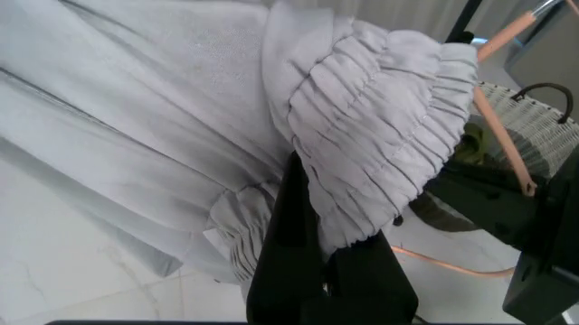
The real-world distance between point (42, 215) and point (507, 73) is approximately 224.4 cm.
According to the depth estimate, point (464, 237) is 113.0 cm from the camera.
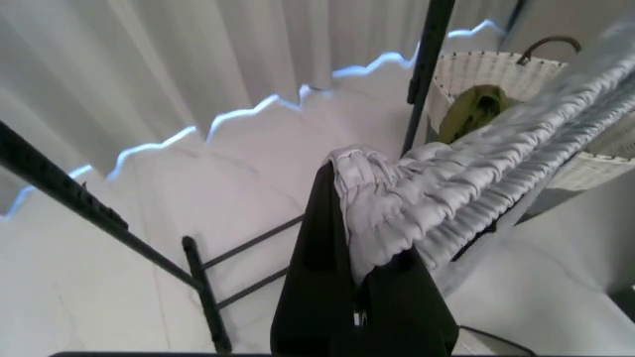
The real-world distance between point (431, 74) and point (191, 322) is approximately 94.9 cm.
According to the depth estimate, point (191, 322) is 95.2 cm from the camera.
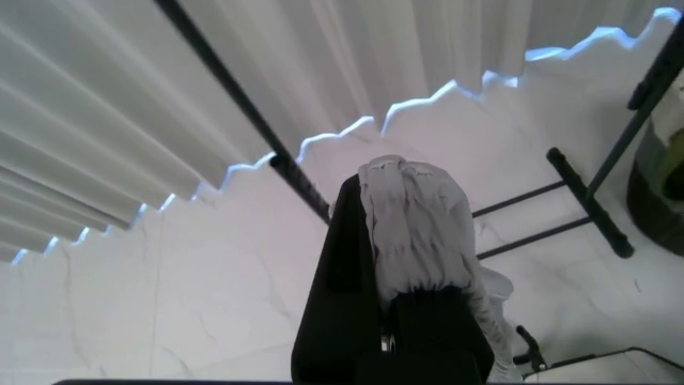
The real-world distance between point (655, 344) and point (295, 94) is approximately 135.6 cm.
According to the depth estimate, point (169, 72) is 113.3 cm from the camera.
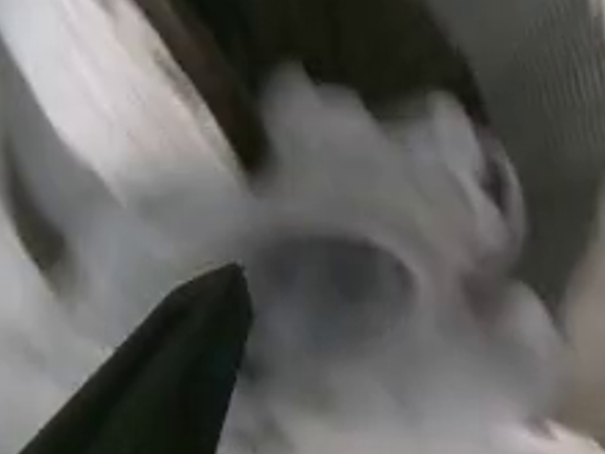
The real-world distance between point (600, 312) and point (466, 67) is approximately 25.6 cm.
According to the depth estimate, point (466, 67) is 64.5 cm from the camera.
